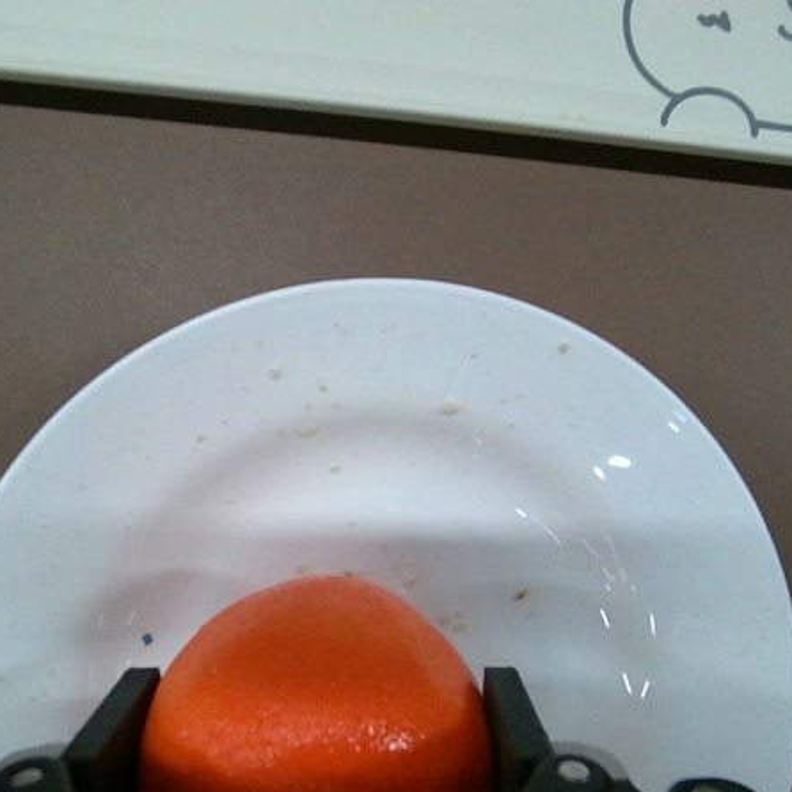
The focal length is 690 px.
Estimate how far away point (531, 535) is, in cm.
19.8
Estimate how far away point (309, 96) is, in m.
0.19
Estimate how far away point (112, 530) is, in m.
0.18
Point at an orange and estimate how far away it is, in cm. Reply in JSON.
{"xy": [316, 720], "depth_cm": 12.4}
